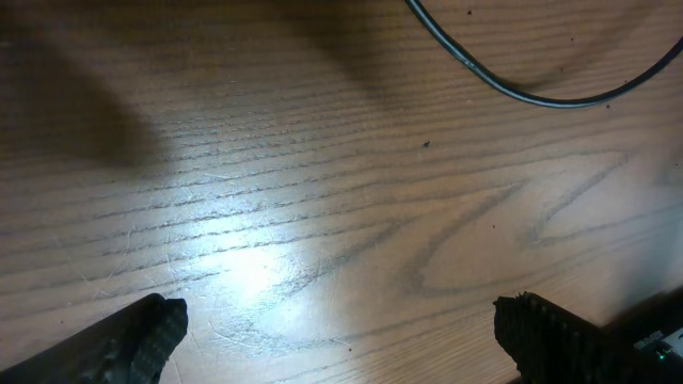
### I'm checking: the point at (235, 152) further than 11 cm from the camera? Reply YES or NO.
YES.

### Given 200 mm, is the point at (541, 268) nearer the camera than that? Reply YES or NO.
NO.

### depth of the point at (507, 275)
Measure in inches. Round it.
Roughly 9 in.

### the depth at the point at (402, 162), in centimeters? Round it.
Roughly 17 cm.

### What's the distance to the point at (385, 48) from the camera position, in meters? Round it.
Roughly 0.14 m.

